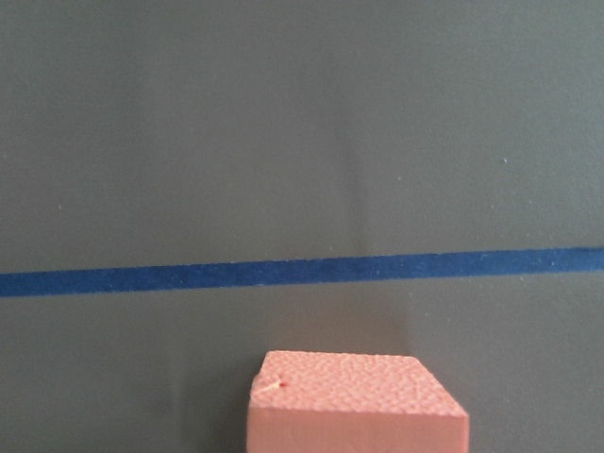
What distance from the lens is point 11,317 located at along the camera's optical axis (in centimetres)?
17.9

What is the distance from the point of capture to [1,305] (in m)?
0.179

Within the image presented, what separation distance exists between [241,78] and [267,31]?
23mm

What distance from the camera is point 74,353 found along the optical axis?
0.178 metres

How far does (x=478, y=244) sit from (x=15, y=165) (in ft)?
0.635

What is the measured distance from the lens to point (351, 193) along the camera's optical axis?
7.04 inches

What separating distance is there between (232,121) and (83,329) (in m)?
0.105

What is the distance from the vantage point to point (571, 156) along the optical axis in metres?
0.178

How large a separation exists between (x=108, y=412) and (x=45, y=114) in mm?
125

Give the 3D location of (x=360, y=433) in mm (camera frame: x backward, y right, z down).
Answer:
(-119, 16, 56)

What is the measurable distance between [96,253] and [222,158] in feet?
0.212

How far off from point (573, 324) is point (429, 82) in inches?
4.48

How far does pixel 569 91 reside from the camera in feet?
0.588

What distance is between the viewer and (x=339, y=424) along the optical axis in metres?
0.119

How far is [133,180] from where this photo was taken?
180 millimetres

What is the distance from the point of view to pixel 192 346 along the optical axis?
178mm

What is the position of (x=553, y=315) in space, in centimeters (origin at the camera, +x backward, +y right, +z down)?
(-17.6, 10.1, 3.5)

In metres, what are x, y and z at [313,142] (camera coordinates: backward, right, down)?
(-0.180, 0.005, -0.035)
